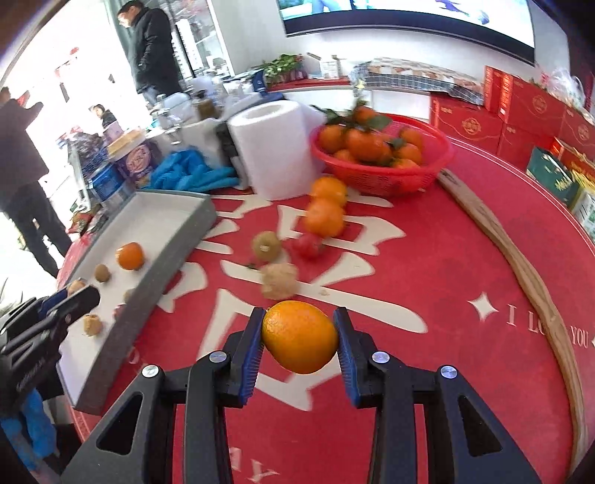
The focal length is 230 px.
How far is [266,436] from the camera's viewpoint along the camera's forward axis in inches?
4.54

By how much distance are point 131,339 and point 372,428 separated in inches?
8.84

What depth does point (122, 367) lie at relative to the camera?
6.28 inches

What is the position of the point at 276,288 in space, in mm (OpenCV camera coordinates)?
(-17, 25, 167)

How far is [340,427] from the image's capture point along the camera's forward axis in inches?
4.45

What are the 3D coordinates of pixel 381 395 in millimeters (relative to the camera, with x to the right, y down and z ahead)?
(27, 46, 61)

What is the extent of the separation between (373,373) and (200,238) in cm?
22.9

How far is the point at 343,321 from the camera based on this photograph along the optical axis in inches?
3.98

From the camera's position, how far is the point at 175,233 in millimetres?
207

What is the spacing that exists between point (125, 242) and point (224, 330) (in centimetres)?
25.0

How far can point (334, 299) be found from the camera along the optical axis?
0.563 feet

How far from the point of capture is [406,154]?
0.714 ft

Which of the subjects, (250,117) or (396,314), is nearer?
(396,314)

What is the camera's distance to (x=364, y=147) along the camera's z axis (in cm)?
20.2

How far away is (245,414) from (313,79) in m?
1.932

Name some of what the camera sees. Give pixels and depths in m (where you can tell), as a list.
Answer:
- blue cloth (190, 173)
- white paper roll (277, 149): 0.213 m
- wooden strip (521, 267)
- red tablecloth (427, 267): 0.170 m
- dark coat (148, 47)
- red basket (383, 174): 0.181 m

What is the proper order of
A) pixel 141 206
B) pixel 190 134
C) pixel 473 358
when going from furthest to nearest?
pixel 141 206
pixel 190 134
pixel 473 358

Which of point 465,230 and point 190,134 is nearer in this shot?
point 465,230
